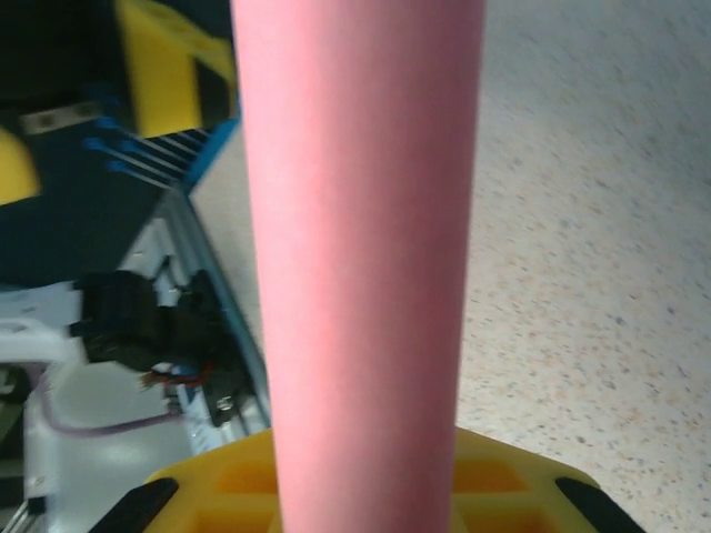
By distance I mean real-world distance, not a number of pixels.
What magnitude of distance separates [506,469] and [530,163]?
11.64 inches

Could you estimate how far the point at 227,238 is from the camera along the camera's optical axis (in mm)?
557

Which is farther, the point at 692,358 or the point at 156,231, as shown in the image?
the point at 156,231

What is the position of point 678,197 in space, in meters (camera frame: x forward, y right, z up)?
(0.255, 0.191, 0.044)

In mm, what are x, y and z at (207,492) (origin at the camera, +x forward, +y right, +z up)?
(60, -21, -31)

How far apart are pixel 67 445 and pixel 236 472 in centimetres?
82.9

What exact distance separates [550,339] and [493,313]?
1.66 inches

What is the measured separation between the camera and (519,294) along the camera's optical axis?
30.1 centimetres

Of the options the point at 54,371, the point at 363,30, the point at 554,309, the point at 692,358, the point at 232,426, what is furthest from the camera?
the point at 54,371

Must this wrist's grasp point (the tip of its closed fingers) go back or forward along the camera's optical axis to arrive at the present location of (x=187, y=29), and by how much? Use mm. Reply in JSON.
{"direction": "forward", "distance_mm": 86}

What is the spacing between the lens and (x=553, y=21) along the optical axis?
33.8cm

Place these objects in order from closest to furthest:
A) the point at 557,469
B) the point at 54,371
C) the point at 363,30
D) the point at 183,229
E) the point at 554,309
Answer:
the point at 363,30
the point at 557,469
the point at 554,309
the point at 183,229
the point at 54,371

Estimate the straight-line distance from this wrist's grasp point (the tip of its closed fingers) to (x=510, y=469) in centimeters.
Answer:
3.5

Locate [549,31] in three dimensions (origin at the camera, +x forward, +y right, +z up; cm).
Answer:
(33.8, 15.1, 18.8)

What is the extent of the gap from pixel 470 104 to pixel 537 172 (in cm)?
30.5

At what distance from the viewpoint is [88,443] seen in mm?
663

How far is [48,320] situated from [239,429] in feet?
0.670

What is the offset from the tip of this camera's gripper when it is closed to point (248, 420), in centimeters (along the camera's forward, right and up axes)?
(35.1, -11.3, -11.8)

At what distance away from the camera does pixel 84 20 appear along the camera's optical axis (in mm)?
180

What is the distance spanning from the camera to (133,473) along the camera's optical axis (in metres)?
0.559

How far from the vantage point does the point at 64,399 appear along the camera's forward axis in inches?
30.29

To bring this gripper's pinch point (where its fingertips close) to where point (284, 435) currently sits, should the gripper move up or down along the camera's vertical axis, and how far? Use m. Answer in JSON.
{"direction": "up", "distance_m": 0.016}

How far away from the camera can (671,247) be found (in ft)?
0.825

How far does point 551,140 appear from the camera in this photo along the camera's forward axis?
0.315 m

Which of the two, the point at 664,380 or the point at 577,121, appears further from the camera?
the point at 577,121

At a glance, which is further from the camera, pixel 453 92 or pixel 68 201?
pixel 68 201

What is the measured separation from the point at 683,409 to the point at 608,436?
0.135 ft
